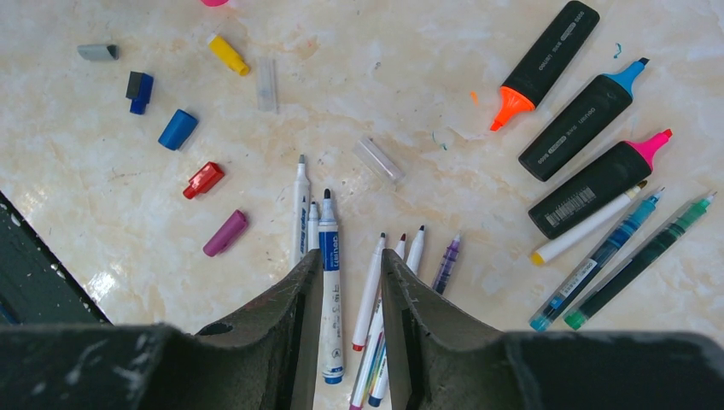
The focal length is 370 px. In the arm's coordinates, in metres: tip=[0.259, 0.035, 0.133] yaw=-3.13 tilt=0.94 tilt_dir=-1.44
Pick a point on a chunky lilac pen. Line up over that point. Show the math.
Chunky lilac pen: pixel (451, 252)
Going straight down, the gripper lands at: (381, 245)
Error right in the image ≈ 0.049 m
Error up in the image ≈ -0.004 m
Image right, in the arm's axes = (cos(yaw), sin(yaw)) = (cos(-3.13), sin(-3.13)) = (-1.000, -0.012)
Image up, in the arm's axes = (-sin(yaw), cos(yaw)) = (0.012, -1.000)
Move = error right * image right + error up * image up = 0.049 * (-1.000, -0.012) + (-0.004) * (0.012, -1.000) = (-0.049, 0.003) m
New position = tip + move = (0.259, 0.035) + (-0.049, 0.003) = (0.210, 0.038) m
Distance to move = sqrt((-0.049)^2 + 0.003^2) = 0.049 m
Already lined up (within 0.02 m)? 0.049 >= 0.02, so no
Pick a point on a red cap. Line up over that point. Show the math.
Red cap: pixel (209, 174)
Going straight down, the gripper lands at: (381, 245)
Error right in the image ≈ -0.132 m
Error up in the image ≈ 0.054 m
Image right, in the arm's axes = (cos(yaw), sin(yaw)) = (cos(-3.13), sin(-3.13)) = (-1.000, -0.012)
Image up, in the arm's axes = (-sin(yaw), cos(yaw)) = (0.012, -1.000)
Move = error right * image right + error up * image up = -0.132 * (-1.000, -0.012) + 0.054 * (0.012, -1.000) = (0.133, -0.052) m
New position = tip + move = (0.259, 0.035) + (0.133, -0.052) = (0.392, -0.017) m
Distance to move = sqrt(0.133^2 + (-0.052)^2) = 0.143 m
Already lined up (within 0.02 m)? 0.143 >= 0.02, so no
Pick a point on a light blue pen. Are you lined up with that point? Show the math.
Light blue pen: pixel (592, 265)
Going straight down, the gripper lands at: (381, 245)
Error right in the image ≈ 0.138 m
Error up in the image ≈ -0.011 m
Image right, in the arm's axes = (cos(yaw), sin(yaw)) = (cos(-3.13), sin(-3.13)) = (-1.000, -0.012)
Image up, in the arm's axes = (-sin(yaw), cos(yaw)) = (0.012, -1.000)
Move = error right * image right + error up * image up = 0.138 * (-1.000, -0.012) + (-0.011) * (0.012, -1.000) = (-0.138, 0.009) m
New position = tip + move = (0.259, 0.035) + (-0.138, 0.009) = (0.121, 0.044) m
Distance to move = sqrt((-0.138)^2 + 0.009^2) = 0.138 m
Lined up (within 0.02 m)? 0.138 >= 0.02, so no
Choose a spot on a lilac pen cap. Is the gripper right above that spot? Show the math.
Lilac pen cap: pixel (235, 225)
Going straight down, the gripper lands at: (381, 245)
Error right in the image ≈ -0.112 m
Error up in the image ≈ 0.014 m
Image right, in the arm's axes = (cos(yaw), sin(yaw)) = (cos(-3.13), sin(-3.13)) = (-1.000, -0.012)
Image up, in the arm's axes = (-sin(yaw), cos(yaw)) = (0.012, -1.000)
Move = error right * image right + error up * image up = -0.112 * (-1.000, -0.012) + 0.014 * (0.012, -1.000) = (0.112, -0.013) m
New position = tip + move = (0.259, 0.035) + (0.112, -0.013) = (0.371, 0.022) m
Distance to move = sqrt(0.112^2 + (-0.013)^2) = 0.113 m
Lined up (within 0.02 m)? 0.113 >= 0.02, so no
